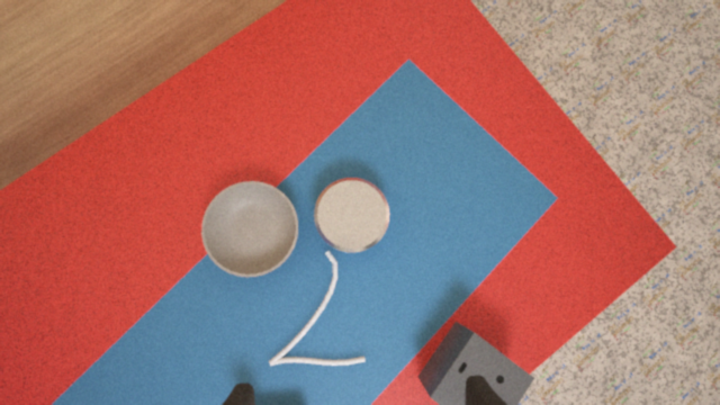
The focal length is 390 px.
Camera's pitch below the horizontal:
82°
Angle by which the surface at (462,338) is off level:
89°
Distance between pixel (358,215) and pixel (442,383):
19.1 cm
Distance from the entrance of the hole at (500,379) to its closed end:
0.7 cm
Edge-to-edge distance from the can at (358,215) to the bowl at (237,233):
1.9 cm
